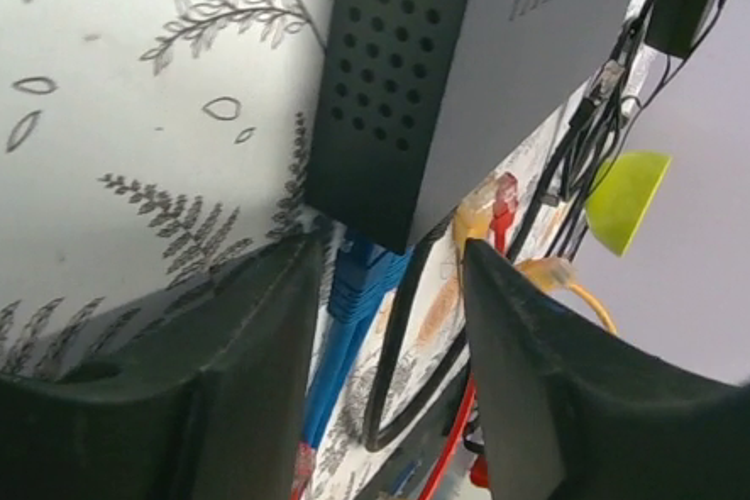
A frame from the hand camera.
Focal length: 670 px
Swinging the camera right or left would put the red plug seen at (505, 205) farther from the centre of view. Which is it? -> Left.
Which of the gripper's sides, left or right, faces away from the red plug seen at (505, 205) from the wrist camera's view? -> Left.
